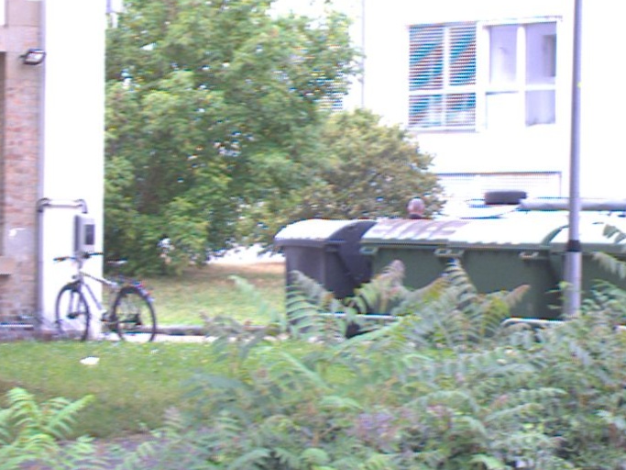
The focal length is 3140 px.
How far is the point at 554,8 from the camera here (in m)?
63.1

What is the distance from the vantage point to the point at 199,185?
53.5 meters

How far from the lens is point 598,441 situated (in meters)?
12.9

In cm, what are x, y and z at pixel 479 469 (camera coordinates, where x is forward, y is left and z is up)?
(1173, -62, -87)

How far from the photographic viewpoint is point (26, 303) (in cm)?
3541

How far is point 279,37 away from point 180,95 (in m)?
2.22

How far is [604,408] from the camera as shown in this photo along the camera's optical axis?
43.8 ft

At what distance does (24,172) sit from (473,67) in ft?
98.7

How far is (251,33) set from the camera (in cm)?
5205

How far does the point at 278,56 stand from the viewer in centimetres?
5108

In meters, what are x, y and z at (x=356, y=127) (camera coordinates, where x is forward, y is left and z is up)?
(60.73, -0.84, 2.06)

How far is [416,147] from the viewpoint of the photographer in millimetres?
60596

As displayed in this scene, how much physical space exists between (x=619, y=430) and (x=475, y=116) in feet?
171

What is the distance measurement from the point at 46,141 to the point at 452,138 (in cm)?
3036

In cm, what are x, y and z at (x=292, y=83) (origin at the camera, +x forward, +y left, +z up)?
(5150, 33, 247)

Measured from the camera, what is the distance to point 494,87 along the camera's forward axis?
64438 mm
